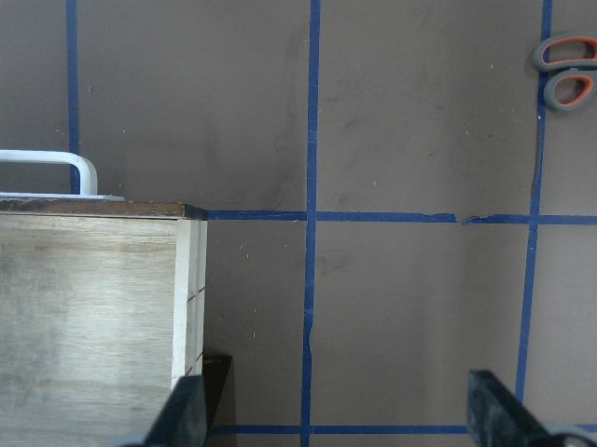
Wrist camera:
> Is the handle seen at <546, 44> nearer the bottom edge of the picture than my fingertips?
No
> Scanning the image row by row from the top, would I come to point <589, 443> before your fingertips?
No
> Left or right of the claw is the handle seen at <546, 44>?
Right
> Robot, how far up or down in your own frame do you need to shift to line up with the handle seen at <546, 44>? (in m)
0.210 metres up
